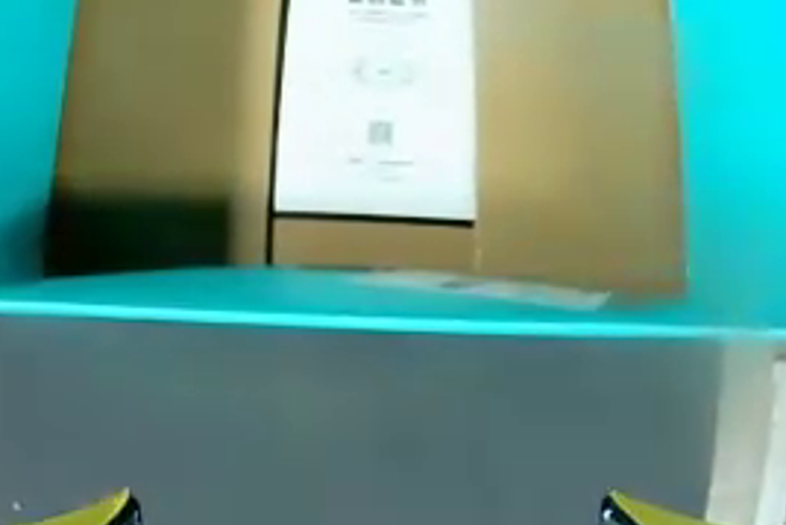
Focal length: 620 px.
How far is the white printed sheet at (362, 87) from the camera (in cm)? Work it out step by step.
True span ≈ 11.1 cm
Edge pixels: (282, 85), (472, 91)
Span in pixels = √((472 - 282)² + (91 - 85)²) = 190 px
Distance = focal length · true span / span in pixels = 620 · 11.1 / 190 = 36.2 cm
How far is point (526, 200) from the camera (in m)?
0.343
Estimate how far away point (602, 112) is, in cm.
34.3
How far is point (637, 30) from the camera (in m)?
0.342
